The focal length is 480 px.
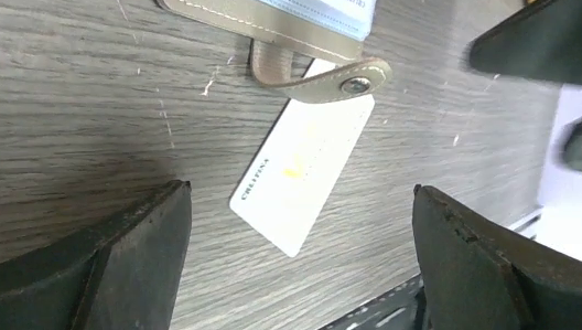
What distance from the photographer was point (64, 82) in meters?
0.117

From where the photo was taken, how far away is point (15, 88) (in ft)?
0.357

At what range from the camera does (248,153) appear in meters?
0.174

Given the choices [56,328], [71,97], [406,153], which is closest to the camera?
[56,328]

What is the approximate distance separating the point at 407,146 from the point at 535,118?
0.320 meters

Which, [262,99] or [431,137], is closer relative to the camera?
[262,99]

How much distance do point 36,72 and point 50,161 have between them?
0.073ft

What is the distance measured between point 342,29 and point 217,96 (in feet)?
0.200

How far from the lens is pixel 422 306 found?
353mm

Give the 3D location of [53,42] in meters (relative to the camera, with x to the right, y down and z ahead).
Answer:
(-0.056, -0.029, 0.113)

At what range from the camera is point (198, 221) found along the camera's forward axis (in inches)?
6.39

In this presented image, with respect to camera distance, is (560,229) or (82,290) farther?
(560,229)

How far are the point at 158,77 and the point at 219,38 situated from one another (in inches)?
1.02

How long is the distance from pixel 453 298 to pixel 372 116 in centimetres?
13.9

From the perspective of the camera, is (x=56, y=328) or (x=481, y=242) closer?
(x=56, y=328)

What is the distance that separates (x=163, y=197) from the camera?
0.132 m

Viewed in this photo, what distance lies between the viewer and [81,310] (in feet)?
0.268

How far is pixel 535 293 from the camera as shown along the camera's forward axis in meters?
0.071

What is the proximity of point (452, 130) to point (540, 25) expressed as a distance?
0.135m

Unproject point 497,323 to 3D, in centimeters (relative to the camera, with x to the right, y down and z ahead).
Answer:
(3.7, 2.8, 8.4)

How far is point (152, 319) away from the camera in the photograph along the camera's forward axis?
11.8cm

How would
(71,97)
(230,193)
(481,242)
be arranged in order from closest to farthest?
(481,242), (71,97), (230,193)

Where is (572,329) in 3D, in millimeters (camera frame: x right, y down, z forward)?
(36, 21, 61)
